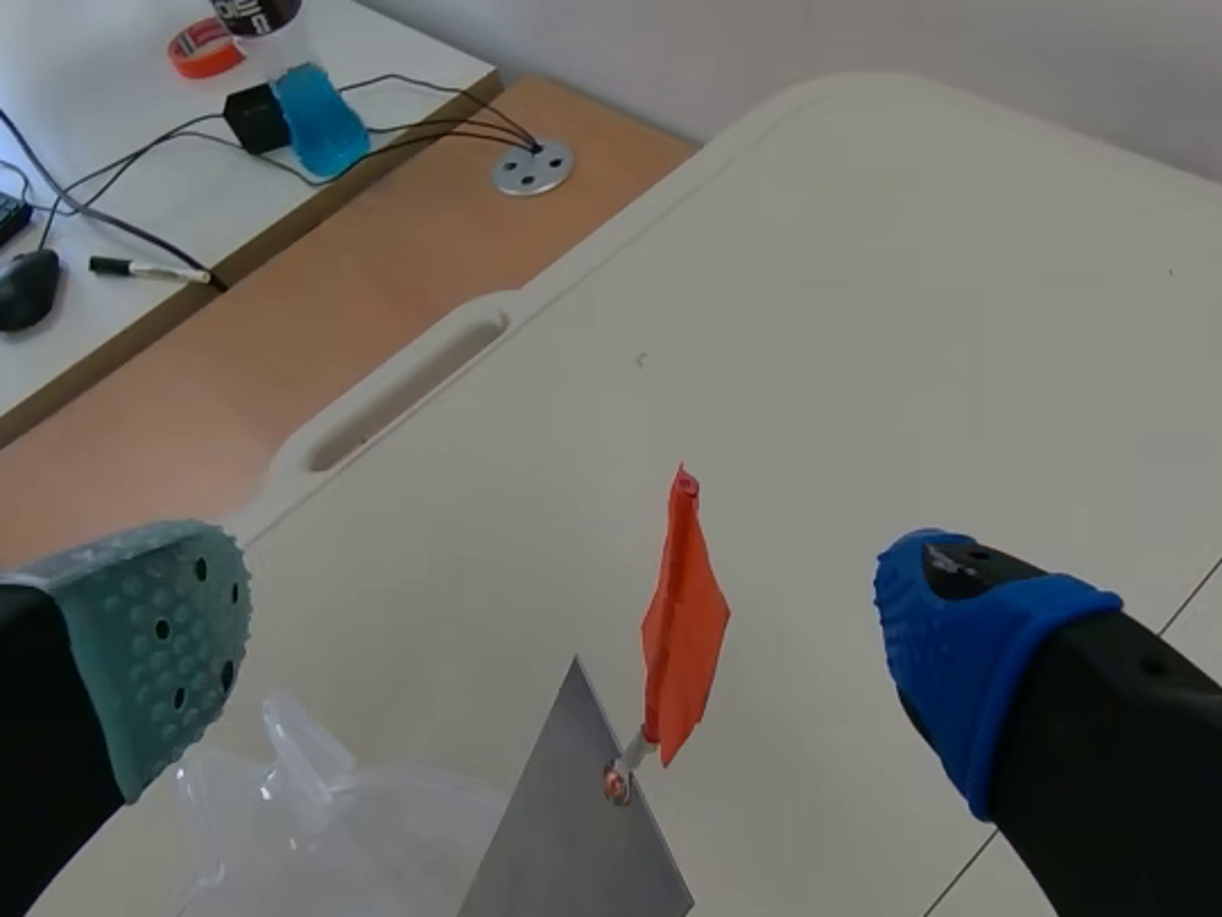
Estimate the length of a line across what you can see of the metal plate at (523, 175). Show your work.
Actual span ≈ 7.6 cm
Edge pixels: (491, 178), (573, 161)
Span in pixels = sqrt((573 - 491)^2 + (178 - 161)^2) = 84 px
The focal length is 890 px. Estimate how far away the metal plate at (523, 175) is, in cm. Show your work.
Depth = focal length * actual span / span in pixels = 890 * 7.6 / 84 = 80.5 cm
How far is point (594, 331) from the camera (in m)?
0.364
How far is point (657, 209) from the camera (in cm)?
39.5
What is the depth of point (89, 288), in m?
0.794
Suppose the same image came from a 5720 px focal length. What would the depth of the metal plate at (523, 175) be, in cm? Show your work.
Depth = focal length * actual span / span in pixels = 5720 * 7.6 / 84 = 517.5 cm
